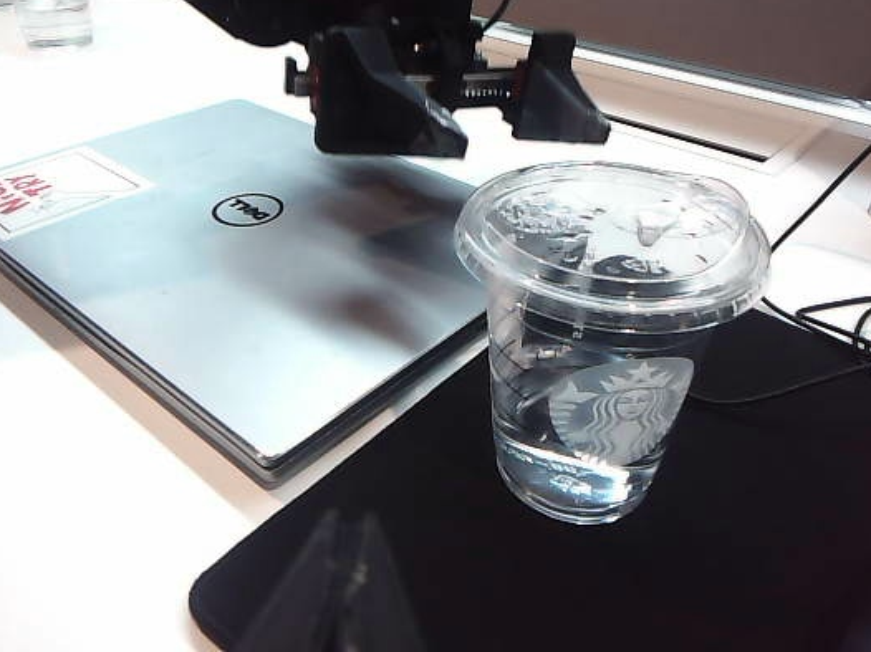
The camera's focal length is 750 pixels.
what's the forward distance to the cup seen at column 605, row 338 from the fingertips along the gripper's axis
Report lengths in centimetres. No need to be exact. 11 centimetres
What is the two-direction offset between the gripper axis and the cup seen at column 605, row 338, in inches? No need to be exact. 2 inches right, 2 inches down
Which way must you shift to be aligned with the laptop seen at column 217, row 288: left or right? left
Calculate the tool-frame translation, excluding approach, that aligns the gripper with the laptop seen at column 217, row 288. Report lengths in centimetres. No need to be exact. 10 centimetres left, 12 centimetres down
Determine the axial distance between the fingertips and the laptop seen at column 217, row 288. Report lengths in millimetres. 238 millimetres
